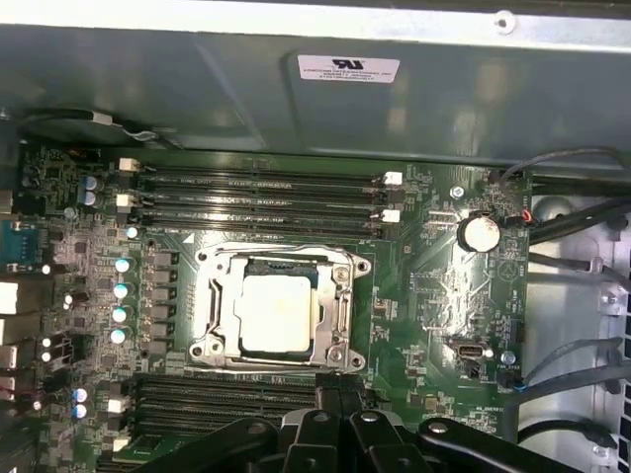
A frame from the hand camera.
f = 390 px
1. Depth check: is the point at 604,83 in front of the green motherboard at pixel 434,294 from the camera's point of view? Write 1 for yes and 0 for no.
1
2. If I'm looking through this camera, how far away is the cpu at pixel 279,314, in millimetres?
Looks like 224 mm.
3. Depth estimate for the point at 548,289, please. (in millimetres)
Maybe 244 mm.
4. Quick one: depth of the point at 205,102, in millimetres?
Approximately 162 mm.
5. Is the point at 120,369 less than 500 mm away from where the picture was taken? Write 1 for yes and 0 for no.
1
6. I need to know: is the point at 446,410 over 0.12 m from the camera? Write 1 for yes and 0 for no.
1
